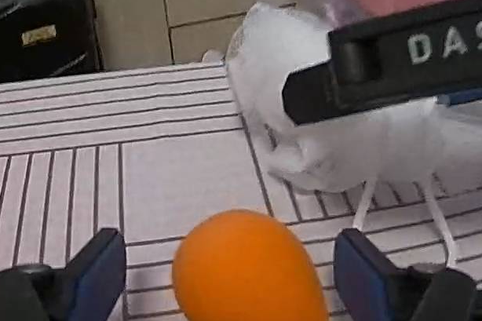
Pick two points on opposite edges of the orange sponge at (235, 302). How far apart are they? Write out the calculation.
Actual span ≈ 3.9 cm
Endpoints: (187, 318), (317, 276)
Span in pixels = √((317 - 187)² + (318 - 276)²) = 137 px
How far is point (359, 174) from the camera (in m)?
0.215
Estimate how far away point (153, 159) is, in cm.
24.6
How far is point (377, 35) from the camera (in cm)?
13.8
